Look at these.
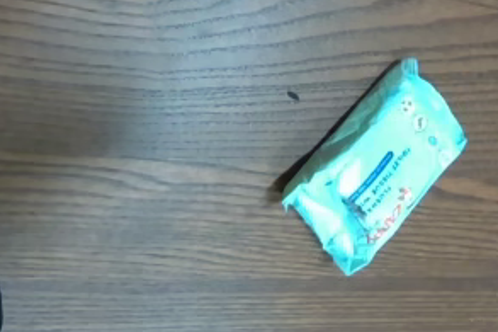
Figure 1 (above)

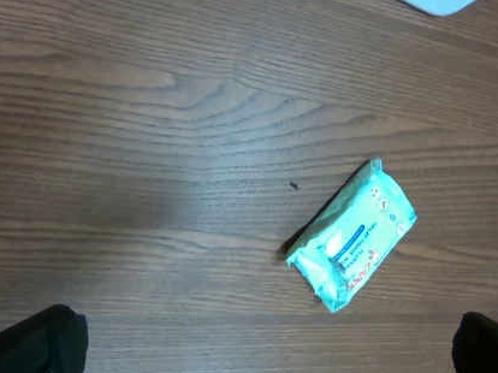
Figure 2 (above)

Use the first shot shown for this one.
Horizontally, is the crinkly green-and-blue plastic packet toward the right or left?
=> Right.
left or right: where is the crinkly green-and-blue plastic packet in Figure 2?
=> Right.
